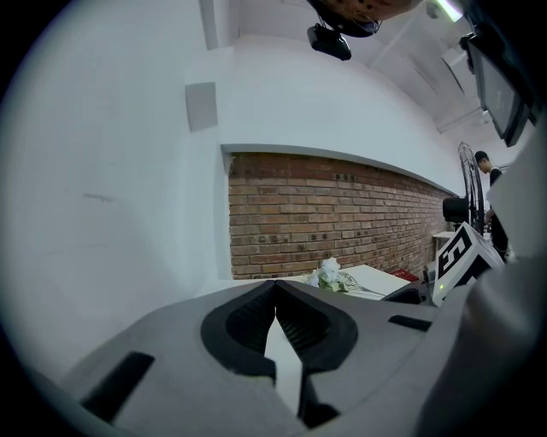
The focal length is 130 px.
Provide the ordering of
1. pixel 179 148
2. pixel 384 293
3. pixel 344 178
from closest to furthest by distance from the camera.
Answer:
pixel 384 293
pixel 179 148
pixel 344 178

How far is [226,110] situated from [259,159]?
356 millimetres

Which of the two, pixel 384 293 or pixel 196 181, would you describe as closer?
pixel 384 293

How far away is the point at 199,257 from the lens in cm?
49.9

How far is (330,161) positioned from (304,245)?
621 mm

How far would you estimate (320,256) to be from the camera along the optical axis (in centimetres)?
80.1

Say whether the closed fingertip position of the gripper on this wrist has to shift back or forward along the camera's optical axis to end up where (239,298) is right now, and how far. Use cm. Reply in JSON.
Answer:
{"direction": "back", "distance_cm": 3.5}

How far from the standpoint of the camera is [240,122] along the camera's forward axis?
597 millimetres

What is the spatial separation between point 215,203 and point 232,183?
9.10 inches

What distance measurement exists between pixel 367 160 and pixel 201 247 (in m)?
1.14

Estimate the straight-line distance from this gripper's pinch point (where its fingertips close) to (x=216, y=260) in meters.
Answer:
0.51

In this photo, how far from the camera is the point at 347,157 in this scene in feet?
2.48

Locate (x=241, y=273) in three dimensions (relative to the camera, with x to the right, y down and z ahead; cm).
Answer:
(-20.1, 33.2, 72.0)

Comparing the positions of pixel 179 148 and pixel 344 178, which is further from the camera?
pixel 344 178

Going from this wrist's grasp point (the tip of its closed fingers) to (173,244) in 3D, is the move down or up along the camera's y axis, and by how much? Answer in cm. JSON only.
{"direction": "down", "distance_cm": 5.1}

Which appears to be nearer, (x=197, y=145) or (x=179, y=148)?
(x=179, y=148)

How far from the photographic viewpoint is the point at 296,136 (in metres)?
0.65

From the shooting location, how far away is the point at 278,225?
768 millimetres

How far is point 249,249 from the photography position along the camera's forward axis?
73.4 cm

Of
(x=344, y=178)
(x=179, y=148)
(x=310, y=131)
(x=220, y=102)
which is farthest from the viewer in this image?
(x=344, y=178)

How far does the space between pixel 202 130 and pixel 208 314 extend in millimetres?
751

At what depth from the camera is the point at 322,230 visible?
2.661 ft

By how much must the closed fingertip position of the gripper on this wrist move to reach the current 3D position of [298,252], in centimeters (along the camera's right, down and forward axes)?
(13.9, 16.0, 67.0)

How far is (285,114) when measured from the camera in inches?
25.18

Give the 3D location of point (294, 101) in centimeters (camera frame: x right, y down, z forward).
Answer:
(12.3, -74.4, 65.3)

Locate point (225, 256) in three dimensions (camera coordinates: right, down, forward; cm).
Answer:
(-26.6, 20.5, 64.7)

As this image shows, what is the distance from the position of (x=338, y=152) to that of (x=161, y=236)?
97.4 centimetres
